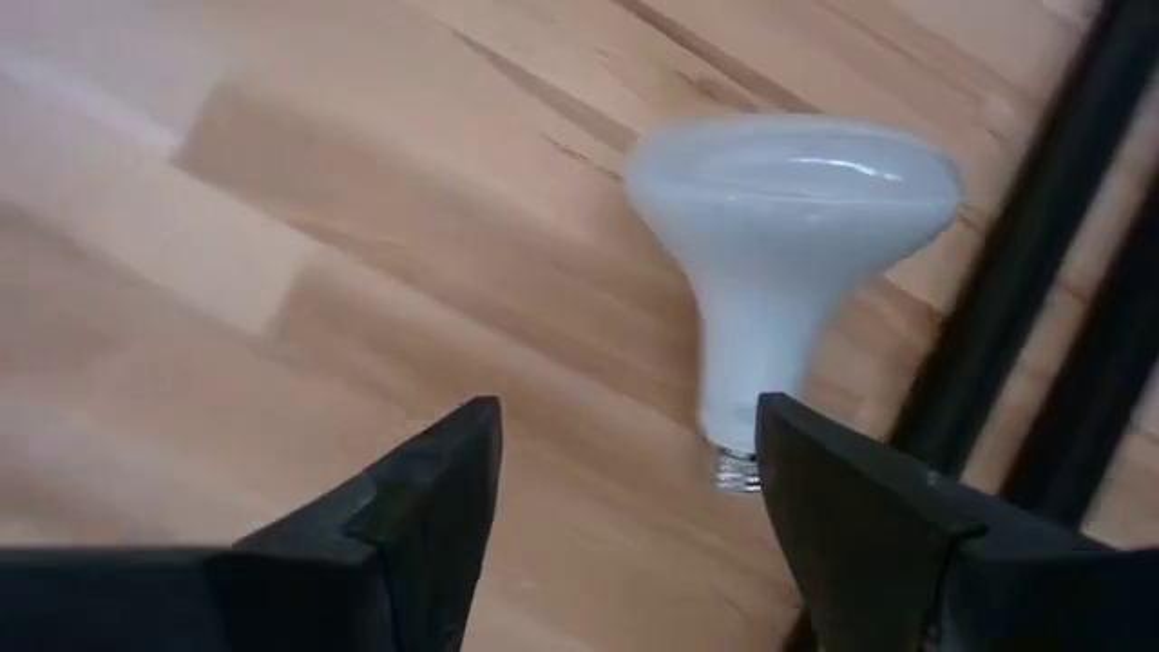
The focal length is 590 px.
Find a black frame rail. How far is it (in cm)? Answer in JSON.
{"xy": [1114, 323], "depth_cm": 21.3}
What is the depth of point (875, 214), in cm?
16.5
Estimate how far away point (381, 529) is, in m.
0.061
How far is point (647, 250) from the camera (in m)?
0.214
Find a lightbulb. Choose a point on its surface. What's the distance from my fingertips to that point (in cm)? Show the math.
Where the fingertips would meet: pixel (637, 423), depth ≈ 10.9 cm
Lightbulb: pixel (779, 254), depth ≈ 17.2 cm
Ahead = object depth - fingertip depth = 17.2 - 10.9 = 6.3 cm
Right of the fingertips ≈ 4.8 cm
Down from the fingertips ≈ -3.9 cm
Straight-line distance = sqrt(ahead^2 + right^2 + down^2) = sqrt(6.3^2 + 4.8^2 + (-3.9)^2) = 8.8 cm
